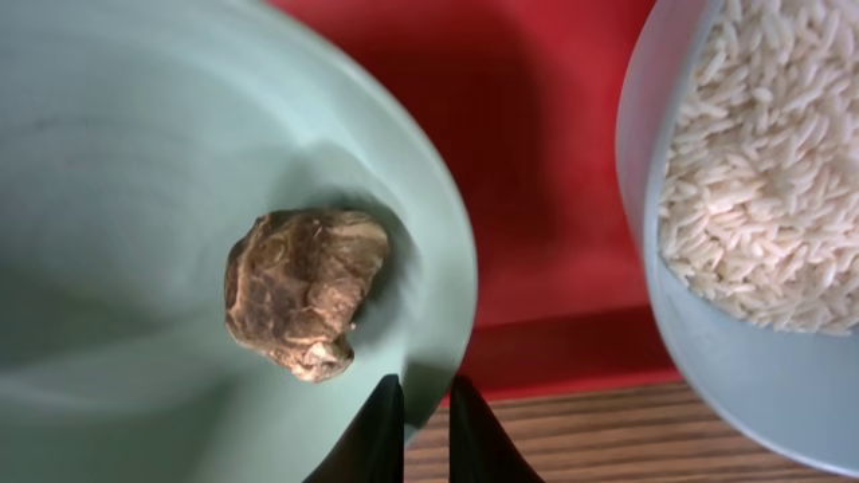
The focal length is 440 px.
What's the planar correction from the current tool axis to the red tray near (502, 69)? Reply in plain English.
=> The in-plane displacement from the gripper axis to the red tray near (502, 69) amounts to 1.7 centimetres to the right and 6.4 centimetres up.
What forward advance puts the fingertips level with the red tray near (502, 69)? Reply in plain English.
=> Counting only the direction the gripper points, the red tray near (502, 69) is ahead of the jaw tips by 3.3 centimetres.
